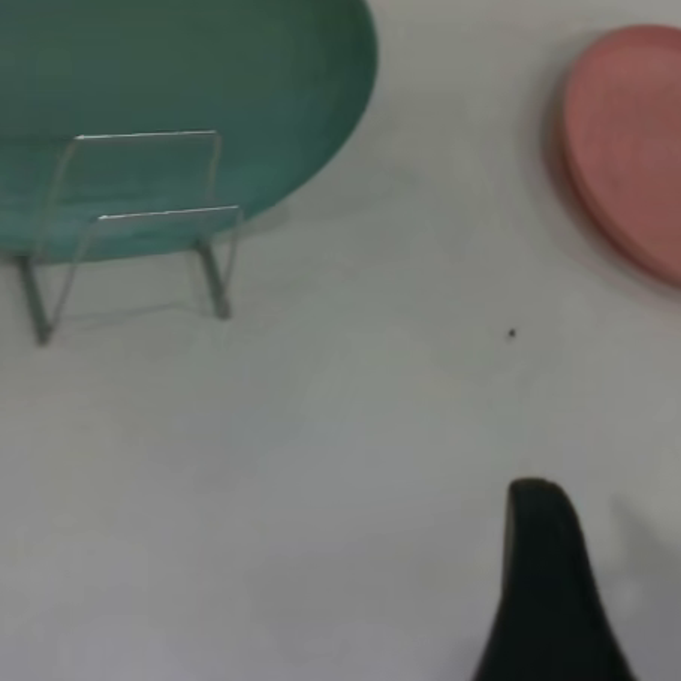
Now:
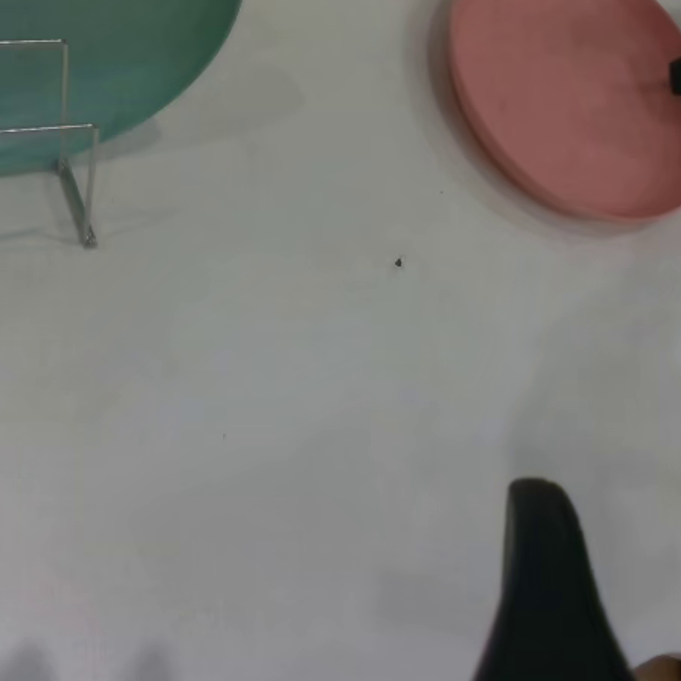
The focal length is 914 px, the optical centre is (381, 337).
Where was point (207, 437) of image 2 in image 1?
[327, 499]
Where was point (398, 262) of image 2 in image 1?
[511, 333]
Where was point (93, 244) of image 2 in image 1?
[228, 316]
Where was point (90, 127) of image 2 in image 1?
[236, 209]
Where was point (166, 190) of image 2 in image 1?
[294, 266]
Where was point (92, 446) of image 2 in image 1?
[222, 504]
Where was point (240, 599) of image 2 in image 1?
[357, 659]
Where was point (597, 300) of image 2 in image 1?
out of view
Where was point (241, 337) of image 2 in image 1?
[361, 403]
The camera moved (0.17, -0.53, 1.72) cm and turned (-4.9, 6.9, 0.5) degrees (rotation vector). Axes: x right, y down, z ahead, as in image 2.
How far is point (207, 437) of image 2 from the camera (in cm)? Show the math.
In image 1: (327, 499)
Lens distortion: small
With the camera's turn undone = (327, 499) rotated by (4.9, -6.9, -0.5) degrees = (218, 422)
Shift in y = 422 - 437 = -15 px
Pixels from centre = 422 - 337 = 85 px
Depth = (focal length · move down - pixels from centre · move ahead) / shift = (914 · (-0.53) - 85 · 1.72) / (-15) = (-484.42 - 146.2) / (-15) = -630.62 / (-15) = 42.0 cm
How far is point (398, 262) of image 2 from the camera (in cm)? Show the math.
In image 1: (511, 333)
Lens distortion: small
With the camera's turn undone = (511, 333) rotated by (4.9, -6.9, -0.5) degrees = (400, 254)
Shift in y = 254 - 262 = -8 px, too small to triangulate
Depth by eye ≈ 49.1 cm
